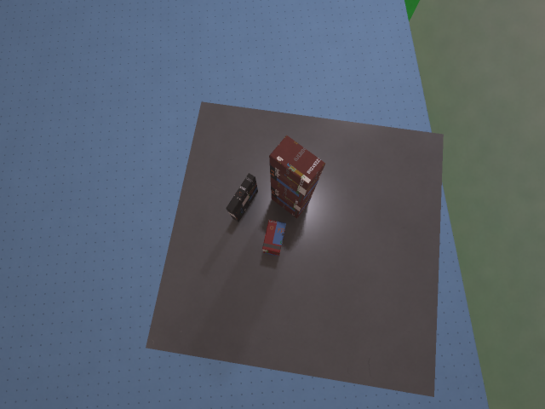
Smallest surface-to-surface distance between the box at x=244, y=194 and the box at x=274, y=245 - 38 millimeters
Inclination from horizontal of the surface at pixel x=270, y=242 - 0°
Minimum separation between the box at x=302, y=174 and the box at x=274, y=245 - 22 millimeters
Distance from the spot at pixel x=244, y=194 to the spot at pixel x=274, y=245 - 68 millimeters
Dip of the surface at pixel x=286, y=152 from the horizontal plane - 0°
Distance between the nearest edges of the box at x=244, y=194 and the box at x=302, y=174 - 21 millimeters
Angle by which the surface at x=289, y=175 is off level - 89°
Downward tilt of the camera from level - 77°
